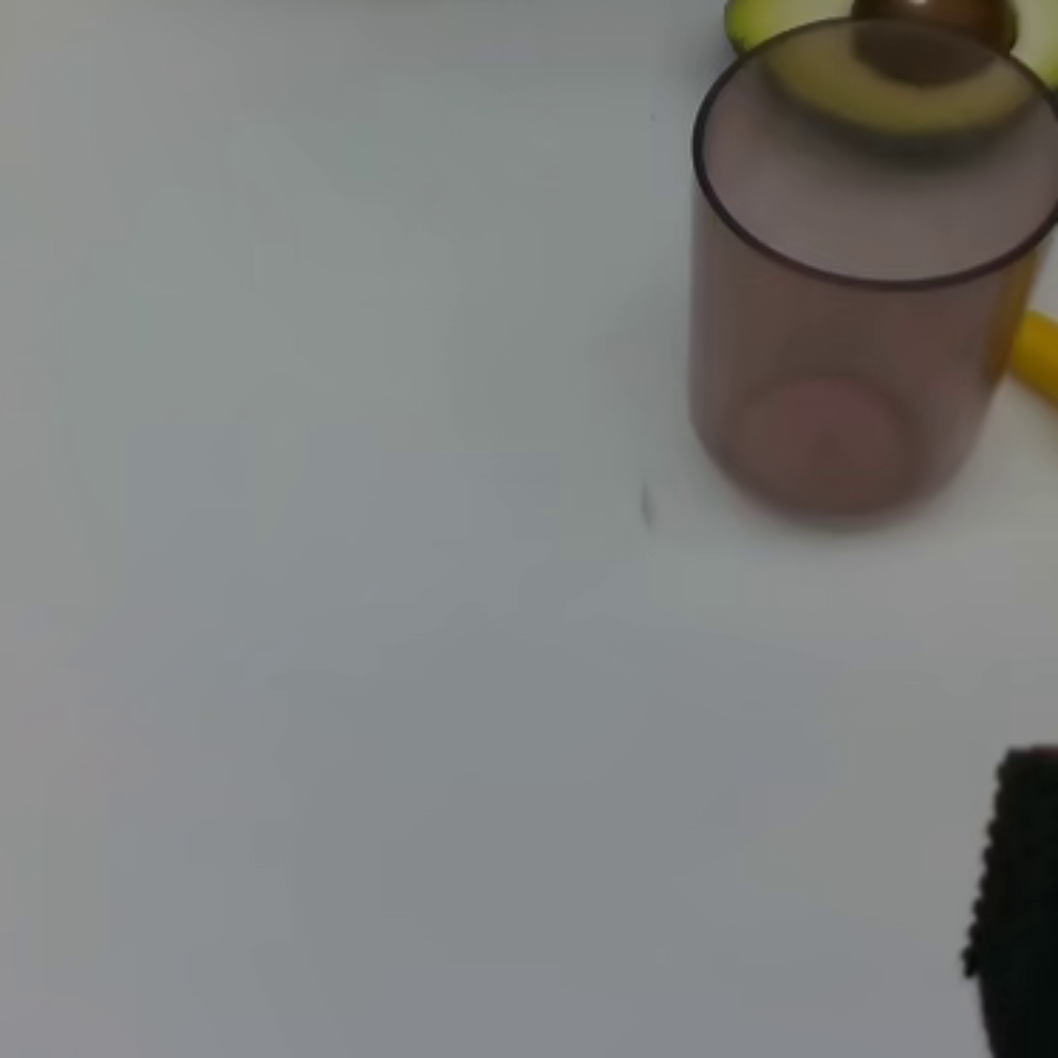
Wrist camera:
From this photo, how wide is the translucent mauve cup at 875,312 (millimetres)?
Approximately 62mm.
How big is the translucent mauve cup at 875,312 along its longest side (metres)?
0.104m end to end.
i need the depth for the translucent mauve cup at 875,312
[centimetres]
I'd estimate 30.3cm.
